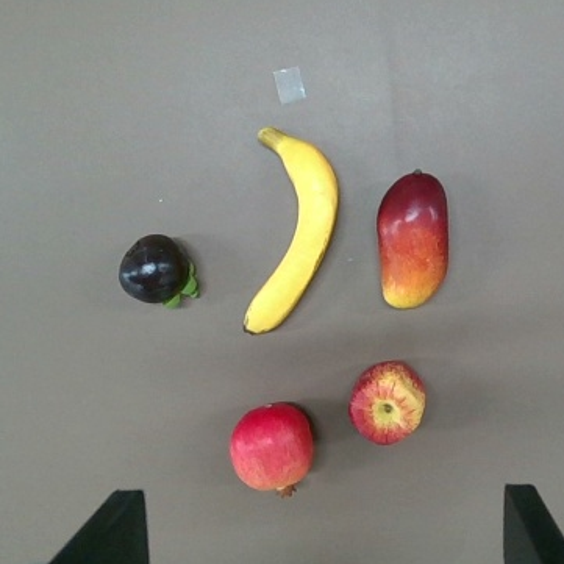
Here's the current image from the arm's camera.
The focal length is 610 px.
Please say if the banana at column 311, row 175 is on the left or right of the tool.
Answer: left
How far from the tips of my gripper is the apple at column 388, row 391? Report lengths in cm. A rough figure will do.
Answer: 38
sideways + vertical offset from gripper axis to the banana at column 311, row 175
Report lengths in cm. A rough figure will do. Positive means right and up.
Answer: [-4, 11]
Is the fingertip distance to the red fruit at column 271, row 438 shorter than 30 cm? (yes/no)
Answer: no
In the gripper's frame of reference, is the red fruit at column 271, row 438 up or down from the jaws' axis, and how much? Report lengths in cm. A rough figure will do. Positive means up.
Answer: -12
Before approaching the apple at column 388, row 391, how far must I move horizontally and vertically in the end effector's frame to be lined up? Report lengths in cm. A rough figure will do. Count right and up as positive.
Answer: [3, -8]
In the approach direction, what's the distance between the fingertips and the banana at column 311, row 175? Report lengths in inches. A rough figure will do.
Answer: 15
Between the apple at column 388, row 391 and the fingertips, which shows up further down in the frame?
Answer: the fingertips
